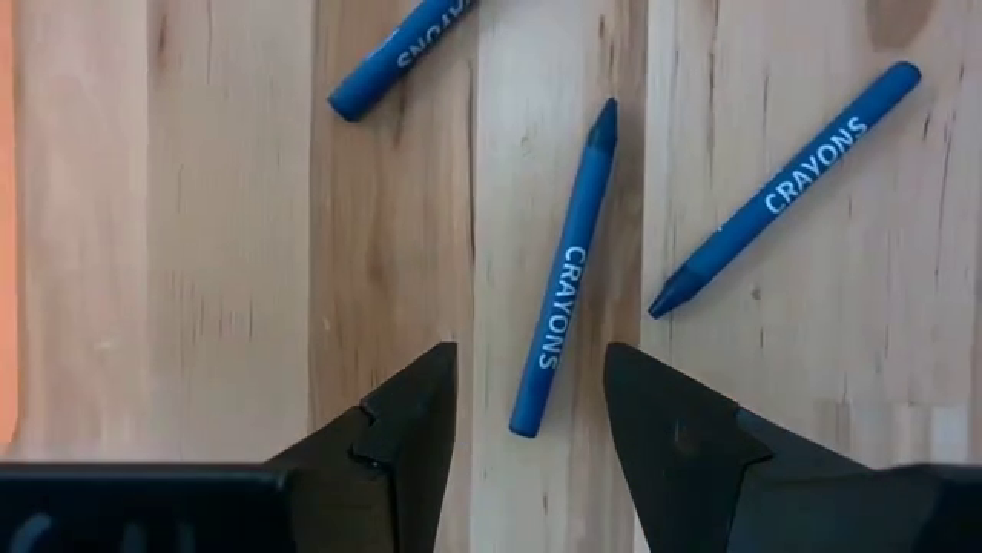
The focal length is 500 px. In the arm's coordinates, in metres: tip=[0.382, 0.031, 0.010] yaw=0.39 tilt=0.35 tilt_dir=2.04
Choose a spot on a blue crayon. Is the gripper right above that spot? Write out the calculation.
Blue crayon: at (881, 97)
Where the gripper would land: (537, 358)
Error right in the picture ~ 0.085 m
Error up in the picture ~ 0.065 m
Picture right, in the arm's axes = (cos(yaw), sin(yaw)) = (cos(0.39), sin(0.39)) = (0.925, 0.380)
Picture up, in the arm's axes = (-sin(yaw), cos(yaw)) = (-0.380, 0.925)
Move = error right * picture right + error up * picture up = 0.085 * (0.925, 0.380) + 0.065 * (-0.380, 0.925) = (0.054, 0.092) m
New position = tip + move = (0.382, 0.031) + (0.054, 0.092) = (0.436, 0.123) m
Distance to move = sqrt(0.054**2 + 0.092**2) = 0.107 m
Lined up (within 0.02 m)? 0.107 >= 0.02, so no
